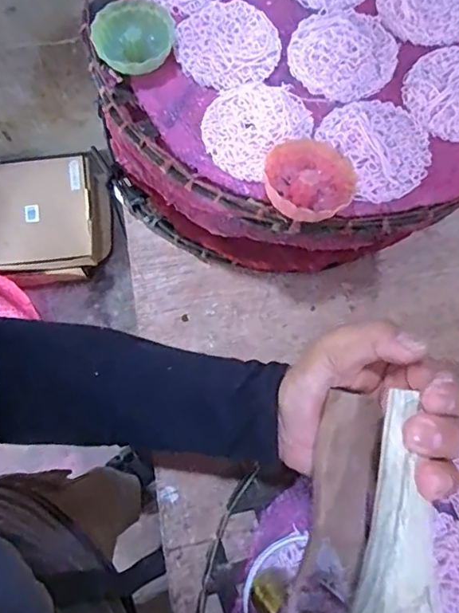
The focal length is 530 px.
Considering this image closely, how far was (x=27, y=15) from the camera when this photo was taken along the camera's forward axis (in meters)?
0.834

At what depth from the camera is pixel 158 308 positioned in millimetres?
443

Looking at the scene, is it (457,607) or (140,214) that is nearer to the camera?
(457,607)

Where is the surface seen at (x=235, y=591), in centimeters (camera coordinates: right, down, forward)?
(0.3, 19.6, 39.0)

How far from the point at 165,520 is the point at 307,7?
0.409 m

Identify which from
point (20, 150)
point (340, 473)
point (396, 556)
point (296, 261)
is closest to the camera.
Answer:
point (396, 556)

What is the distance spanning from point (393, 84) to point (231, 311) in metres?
0.216

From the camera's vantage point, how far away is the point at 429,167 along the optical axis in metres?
0.371

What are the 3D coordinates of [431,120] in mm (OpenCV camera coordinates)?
(144, -134, 377)

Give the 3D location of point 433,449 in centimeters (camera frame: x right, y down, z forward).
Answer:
(9.1, 6.3, 25.1)

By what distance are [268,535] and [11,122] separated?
3.319ft

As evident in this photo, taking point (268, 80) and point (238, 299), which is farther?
point (238, 299)

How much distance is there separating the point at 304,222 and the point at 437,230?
7.00 inches

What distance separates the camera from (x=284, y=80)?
0.386 meters

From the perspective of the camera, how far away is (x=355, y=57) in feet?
1.265

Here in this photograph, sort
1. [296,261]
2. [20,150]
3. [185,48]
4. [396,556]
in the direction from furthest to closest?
[20,150], [296,261], [185,48], [396,556]

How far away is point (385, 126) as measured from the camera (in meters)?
0.372

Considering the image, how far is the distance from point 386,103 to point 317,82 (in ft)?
0.172

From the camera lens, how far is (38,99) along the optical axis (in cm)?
103.6

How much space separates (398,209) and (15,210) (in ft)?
3.421

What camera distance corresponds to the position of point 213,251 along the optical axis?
446 mm

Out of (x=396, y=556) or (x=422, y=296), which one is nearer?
(x=396, y=556)

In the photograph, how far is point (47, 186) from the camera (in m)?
1.184
